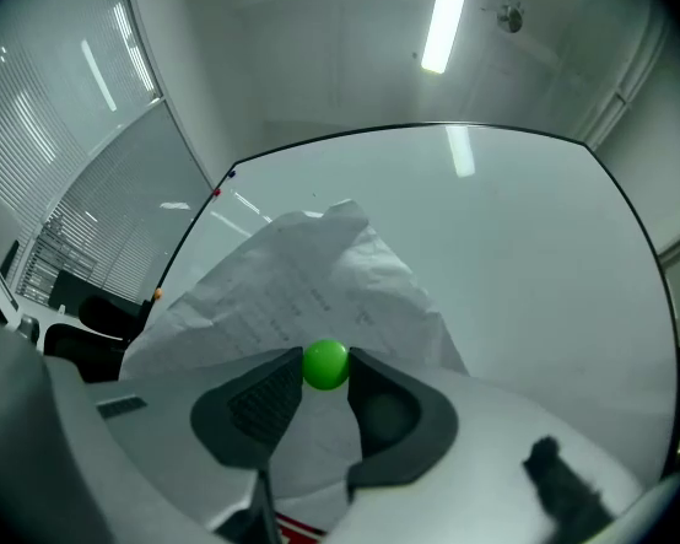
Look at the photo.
Q1. Compute the depth difference, the surface at (435,220) minus the magnet @ (325,365). [cm]
A1. 15 cm.

Q2. Distance of the surface at (371,119) from the lens in cm?
A2. 188 cm.

Q3. Say which is nearer to the lens: the surface at (455,179) or the surface at (190,198).
A3. The surface at (455,179).

Q4. Do you think the surface at (237,95) or the surface at (464,139) is closer to the camera?
A4. The surface at (464,139).

Q5. Depth to the surface at (334,399), please. [cm]
A5. 19 cm.

